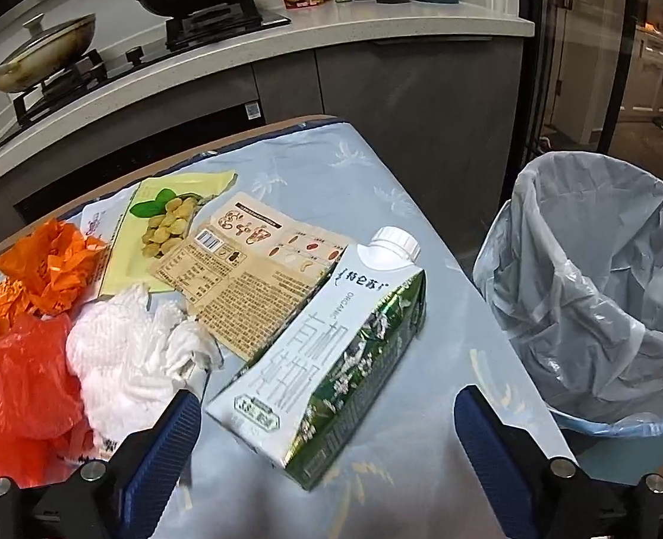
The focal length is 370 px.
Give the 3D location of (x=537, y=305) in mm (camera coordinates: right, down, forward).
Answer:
(154, 25, 245)

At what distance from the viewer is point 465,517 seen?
5.28 inches

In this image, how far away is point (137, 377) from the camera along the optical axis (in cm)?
18.1

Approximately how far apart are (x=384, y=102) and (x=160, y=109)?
448 mm

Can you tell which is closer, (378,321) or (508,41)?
(378,321)

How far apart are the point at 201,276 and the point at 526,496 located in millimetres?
246

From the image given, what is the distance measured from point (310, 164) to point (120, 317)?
0.714 ft

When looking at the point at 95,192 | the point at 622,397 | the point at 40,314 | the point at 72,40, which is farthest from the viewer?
the point at 72,40

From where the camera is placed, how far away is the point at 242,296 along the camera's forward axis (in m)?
0.242

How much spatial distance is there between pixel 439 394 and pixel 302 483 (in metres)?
0.084

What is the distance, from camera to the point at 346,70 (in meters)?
0.647

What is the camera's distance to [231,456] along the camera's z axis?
170mm

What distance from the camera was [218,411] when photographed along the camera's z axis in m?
0.139

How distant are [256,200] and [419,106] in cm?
59.1

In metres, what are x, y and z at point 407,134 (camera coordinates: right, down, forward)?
(0.171, -0.310, 0.789)

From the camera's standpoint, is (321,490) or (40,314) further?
(40,314)

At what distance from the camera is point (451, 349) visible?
0.197 metres

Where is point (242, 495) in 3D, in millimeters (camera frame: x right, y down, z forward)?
(-44, 111, 155)

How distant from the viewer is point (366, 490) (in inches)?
5.96

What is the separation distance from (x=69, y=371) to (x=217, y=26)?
0.824 m

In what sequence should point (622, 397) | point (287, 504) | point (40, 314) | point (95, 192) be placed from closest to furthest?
point (287, 504), point (622, 397), point (40, 314), point (95, 192)

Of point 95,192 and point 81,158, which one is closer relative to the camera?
point 95,192

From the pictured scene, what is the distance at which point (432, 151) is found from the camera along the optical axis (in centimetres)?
84.0
